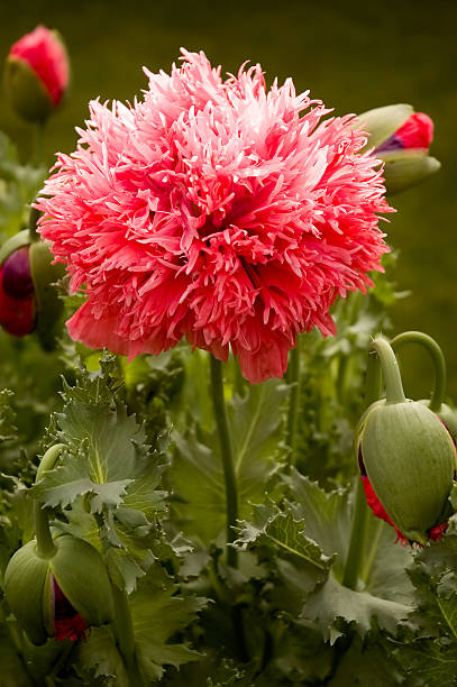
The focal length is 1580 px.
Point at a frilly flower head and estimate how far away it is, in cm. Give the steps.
Location: (212, 216)
Endpoints: (44, 236), (384, 199)
Span in pixels = sqrt((384 - 44)^2 + (236 - 199)^2) = 342 px
Actual span: about 9.4 cm
Depth = focal length * actual span / span in pixels = 1580 * 9.4 / 342 = 43.4 cm
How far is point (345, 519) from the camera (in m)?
0.519
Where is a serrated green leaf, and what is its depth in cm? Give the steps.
Location: (335, 544)
Endpoints: (288, 477), (393, 632)
Span in pixels = sqrt((393 - 288)^2 + (632 - 477)^2) = 187 px
Actual span: about 6.0 cm
Depth = focal length * actual span / span in pixels = 1580 * 6.0 / 187 = 50.7 cm
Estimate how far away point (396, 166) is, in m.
0.501
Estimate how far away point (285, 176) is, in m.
0.429
